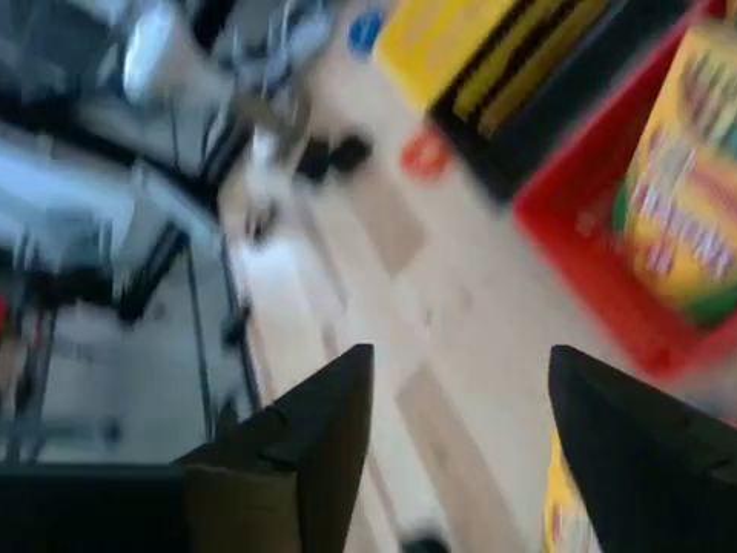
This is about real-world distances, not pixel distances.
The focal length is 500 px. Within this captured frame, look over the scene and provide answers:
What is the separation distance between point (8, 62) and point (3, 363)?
10.776 feet

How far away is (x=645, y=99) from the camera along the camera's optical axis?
0.714ft

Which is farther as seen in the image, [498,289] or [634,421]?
[498,289]

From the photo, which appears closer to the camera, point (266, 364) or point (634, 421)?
point (634, 421)

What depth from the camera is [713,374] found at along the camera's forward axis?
0.674 ft

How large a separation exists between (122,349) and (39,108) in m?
3.398

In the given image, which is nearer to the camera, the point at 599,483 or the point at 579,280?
the point at 599,483

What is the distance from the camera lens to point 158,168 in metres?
0.697

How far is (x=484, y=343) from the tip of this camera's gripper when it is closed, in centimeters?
20.5

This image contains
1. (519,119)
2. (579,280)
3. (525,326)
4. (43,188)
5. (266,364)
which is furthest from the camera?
(43,188)

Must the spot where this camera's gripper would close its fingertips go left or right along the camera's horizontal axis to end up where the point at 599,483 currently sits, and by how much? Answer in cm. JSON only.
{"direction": "right", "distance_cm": 1.7}

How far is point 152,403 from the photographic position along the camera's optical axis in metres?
2.962

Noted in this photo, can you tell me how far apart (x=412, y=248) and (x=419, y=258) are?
0.045 feet

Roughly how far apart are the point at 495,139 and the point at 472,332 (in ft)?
0.444

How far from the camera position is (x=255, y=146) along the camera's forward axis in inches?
25.23

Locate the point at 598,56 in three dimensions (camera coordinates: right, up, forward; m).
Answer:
(0.143, 0.137, 0.299)

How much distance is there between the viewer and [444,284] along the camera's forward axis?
34.5cm

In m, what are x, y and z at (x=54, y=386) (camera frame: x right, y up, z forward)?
(-1.985, -0.701, 3.378)

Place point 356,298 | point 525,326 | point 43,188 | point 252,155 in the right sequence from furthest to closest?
point 43,188 > point 252,155 > point 356,298 > point 525,326

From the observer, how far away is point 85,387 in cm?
347.7

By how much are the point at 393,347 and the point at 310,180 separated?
0.724 ft

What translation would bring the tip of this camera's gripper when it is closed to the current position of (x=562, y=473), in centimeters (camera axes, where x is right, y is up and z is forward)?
(6.6, -6.9, 10.8)

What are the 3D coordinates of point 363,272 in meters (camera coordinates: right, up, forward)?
(-0.003, 0.003, 0.419)

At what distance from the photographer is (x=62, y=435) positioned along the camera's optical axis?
9.938 feet

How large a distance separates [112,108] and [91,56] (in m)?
0.062

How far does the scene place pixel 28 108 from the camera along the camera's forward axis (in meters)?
0.606

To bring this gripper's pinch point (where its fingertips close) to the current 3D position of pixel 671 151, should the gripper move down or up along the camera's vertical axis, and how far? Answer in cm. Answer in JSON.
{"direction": "up", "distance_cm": 6.9}
